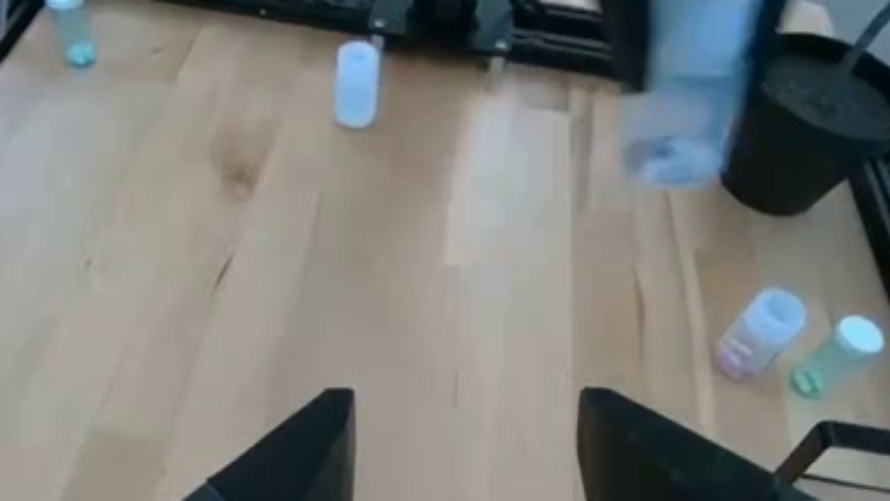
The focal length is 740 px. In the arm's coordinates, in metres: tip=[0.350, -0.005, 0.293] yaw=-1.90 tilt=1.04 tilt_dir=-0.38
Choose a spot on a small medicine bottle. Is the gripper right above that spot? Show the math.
Small medicine bottle: at (852, 345)
Going straight down, the gripper lands: below the picture
Gap right in the picture ≈ 0.285 m
Gap up in the picture ≈ 0.203 m
Picture right, in the arm's axes = (cos(yaw), sin(yaw)) = (cos(-1.90), sin(-1.90)) = (-0.323, -0.946)
Picture up, in the arm's axes = (-sin(yaw), cos(yaw)) = (0.946, -0.323)
Move = gap right × picture right + gap up × picture up = 0.285 × (-0.323, -0.946) + 0.203 × (0.946, -0.323) = (0.100, -0.335) m
Target = tip + move = (0.350, -0.005) + (0.100, -0.335) = (0.450, -0.340) m
Length of the move = √(0.100² + (-0.335)²) = 0.350 m
Lined up (within 0.02 m)? 0.350 ≥ 0.02, so no
